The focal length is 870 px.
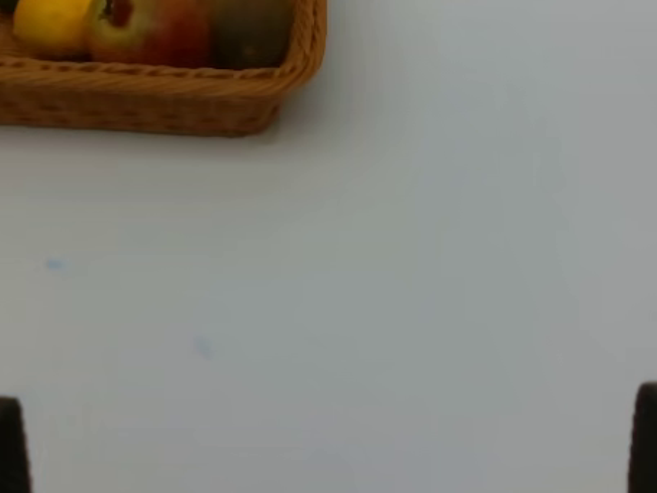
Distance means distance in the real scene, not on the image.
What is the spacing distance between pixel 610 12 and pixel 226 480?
467 mm

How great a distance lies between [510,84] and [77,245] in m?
0.312

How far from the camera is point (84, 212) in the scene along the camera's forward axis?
1.660ft

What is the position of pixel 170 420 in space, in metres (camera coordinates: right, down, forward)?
(-0.076, 0.083, 0.421)

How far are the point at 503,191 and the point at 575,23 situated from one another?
194 mm

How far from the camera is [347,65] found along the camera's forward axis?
23.98 inches

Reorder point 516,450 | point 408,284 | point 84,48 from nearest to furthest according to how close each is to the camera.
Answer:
point 516,450, point 408,284, point 84,48

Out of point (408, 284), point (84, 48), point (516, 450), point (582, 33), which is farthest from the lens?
point (582, 33)

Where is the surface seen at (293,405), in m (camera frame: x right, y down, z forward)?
(-0.017, 0.078, 0.429)

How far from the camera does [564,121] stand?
0.578m

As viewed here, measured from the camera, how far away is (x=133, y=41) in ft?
1.662

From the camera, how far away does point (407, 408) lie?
1.415 feet

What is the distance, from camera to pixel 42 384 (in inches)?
16.93

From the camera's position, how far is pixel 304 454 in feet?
1.352

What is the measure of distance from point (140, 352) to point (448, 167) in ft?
0.734

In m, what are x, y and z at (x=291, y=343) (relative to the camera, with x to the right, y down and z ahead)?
(-0.019, 0.051, 0.453)

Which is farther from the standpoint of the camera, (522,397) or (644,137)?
(644,137)

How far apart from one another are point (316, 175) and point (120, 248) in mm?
128

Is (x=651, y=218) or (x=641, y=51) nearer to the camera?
(x=651, y=218)

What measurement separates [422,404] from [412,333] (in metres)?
0.042

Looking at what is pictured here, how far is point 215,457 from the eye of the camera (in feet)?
1.341

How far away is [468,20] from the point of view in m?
0.651

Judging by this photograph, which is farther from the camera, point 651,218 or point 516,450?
point 651,218
